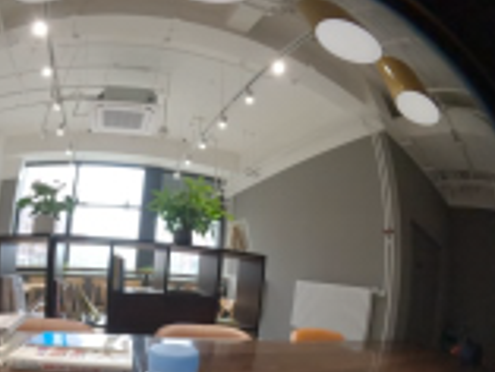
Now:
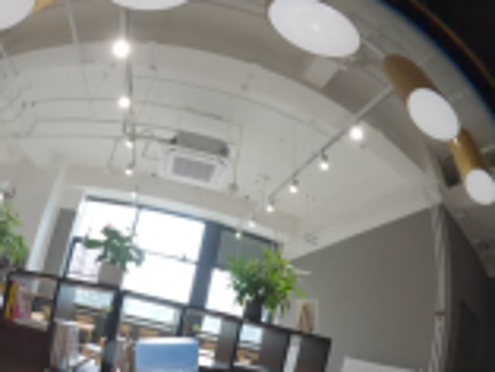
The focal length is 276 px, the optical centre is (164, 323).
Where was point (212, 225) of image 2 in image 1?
[151, 170]
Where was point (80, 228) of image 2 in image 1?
[23, 194]
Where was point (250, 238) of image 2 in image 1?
[189, 176]
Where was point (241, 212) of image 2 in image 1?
[177, 154]
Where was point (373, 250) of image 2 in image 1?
[314, 177]
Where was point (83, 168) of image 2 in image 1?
[19, 137]
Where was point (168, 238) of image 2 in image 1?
[109, 188]
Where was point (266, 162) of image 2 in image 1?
[198, 104]
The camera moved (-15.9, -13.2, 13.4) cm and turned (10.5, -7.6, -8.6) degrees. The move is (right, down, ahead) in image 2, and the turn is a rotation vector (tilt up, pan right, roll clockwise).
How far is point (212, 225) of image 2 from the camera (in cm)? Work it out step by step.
Same point in image 1: (151, 170)
Lens distortion: too large to triangulate
Estimated depth ≈ 643.5 cm
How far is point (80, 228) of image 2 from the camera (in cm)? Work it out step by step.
Same point in image 1: (23, 194)
Lens distortion: too large to triangulate
Estimated depth ≈ 627.8 cm
